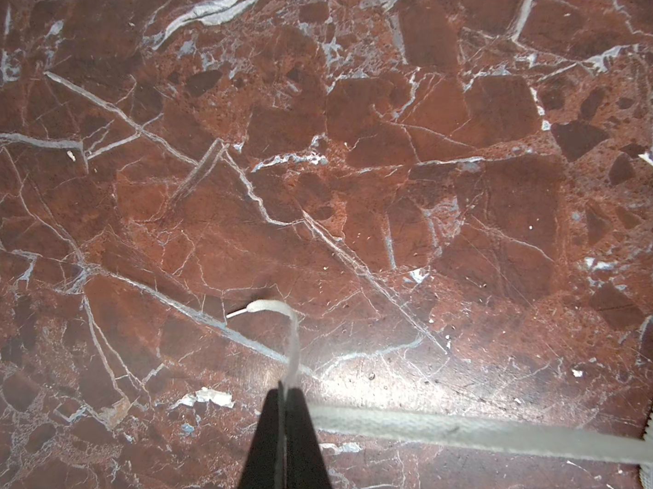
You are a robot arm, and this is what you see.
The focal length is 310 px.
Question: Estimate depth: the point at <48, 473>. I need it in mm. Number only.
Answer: 260

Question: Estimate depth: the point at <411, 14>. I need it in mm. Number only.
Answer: 208

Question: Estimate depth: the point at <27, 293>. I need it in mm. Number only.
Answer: 236

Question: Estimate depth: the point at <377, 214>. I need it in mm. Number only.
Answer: 227

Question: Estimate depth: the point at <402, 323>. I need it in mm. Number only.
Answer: 239

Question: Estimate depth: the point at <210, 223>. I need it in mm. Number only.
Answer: 228

